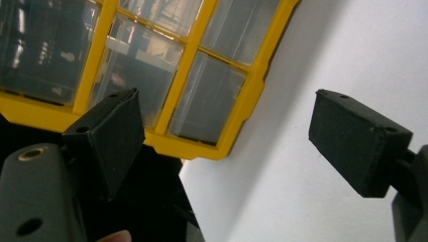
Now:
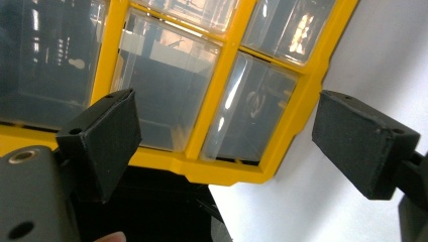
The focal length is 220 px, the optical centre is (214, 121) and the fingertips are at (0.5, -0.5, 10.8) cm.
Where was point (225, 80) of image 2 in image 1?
[187, 73]
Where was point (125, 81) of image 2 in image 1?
[107, 71]
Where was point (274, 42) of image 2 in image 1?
[224, 45]
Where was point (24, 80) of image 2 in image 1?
[22, 66]
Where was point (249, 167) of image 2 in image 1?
[208, 146]
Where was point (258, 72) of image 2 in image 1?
[213, 68]
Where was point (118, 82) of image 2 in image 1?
[102, 70]
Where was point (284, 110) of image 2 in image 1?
[235, 100]
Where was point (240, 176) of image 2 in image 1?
[200, 152]
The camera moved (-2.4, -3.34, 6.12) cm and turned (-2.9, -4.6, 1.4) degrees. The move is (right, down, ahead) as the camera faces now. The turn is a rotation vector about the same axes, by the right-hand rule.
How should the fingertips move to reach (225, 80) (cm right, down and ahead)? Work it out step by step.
Same point in image 1: (187, 73)
Lens distortion: small
With the camera's turn undone = (187, 73) rotated by (2.9, 4.6, -1.4) degrees = (203, 62)
Shift in x = 203 - 225 = -22 px
Pixels from centre = 203 - 214 = -11 px
Depth = (focal length · move right - pixels from centre · move ahead) / shift = (220 · (-2.4) - (-11) · 6.12) / (-22) = (-528 - (-67.32)) / (-22) = -460.68 / (-22) = 20.9 cm
Right of the camera = (x - centre x) · depth / focal length = (225 - 214) · 20.9 / 220 = 1.0 cm
Down from the camera = (y - centre y) · depth / focal length = (80 - 121) · 20.9 / 220 = -3.9 cm
Offset = (right, down, depth) - fingertips = (1.0, -3.9, 20.9) - (0.5, -0.5, 10.8) = (0.5, -3.4, 10.1) cm
Between the fingers? no
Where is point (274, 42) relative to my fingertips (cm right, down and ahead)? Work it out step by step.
Same point in image 1: (224, 45)
Lens distortion: small
With the camera's turn undone = (224, 45) rotated by (2.9, 4.6, -1.4) degrees = (240, 31)
Shift in x = 240 - 274 = -34 px
Pixels from centre = 240 - 214 = 26 px
Depth = (focal length · move right - pixels from centre · move ahead) / shift = (220 · (-2.4) - 26 · 6.12) / (-34) = (-528 - 159.12) / (-34) = -687.12 / (-34) = 20.2 cm
Right of the camera = (x - centre x) · depth / focal length = (274 - 214) · 20.2 / 220 = 5.5 cm
Down from the camera = (y - centre y) · depth / focal length = (42 - 121) · 20.2 / 220 = -7.3 cm
Offset = (right, down, depth) - fingertips = (5.5, -7.3, 20.2) - (0.5, -0.5, 10.8) = (5.0, -6.8, 9.4) cm
Between the fingers? no
